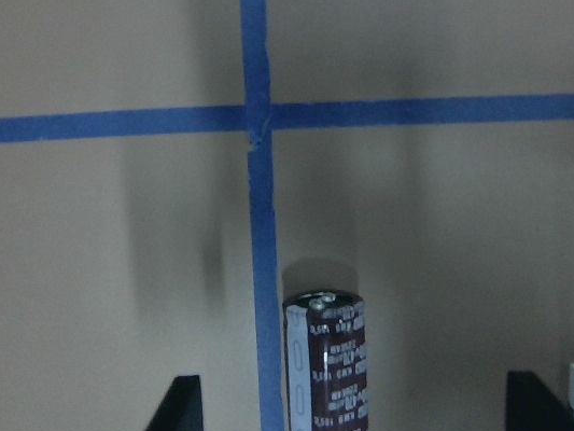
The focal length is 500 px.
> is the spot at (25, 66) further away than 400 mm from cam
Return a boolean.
False
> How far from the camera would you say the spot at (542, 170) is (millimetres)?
189 mm.
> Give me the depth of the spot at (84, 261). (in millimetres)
208 mm.
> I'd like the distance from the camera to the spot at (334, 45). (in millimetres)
190 mm.
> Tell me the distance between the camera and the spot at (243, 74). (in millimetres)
193 mm.
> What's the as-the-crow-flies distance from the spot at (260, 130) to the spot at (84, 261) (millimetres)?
89 mm.
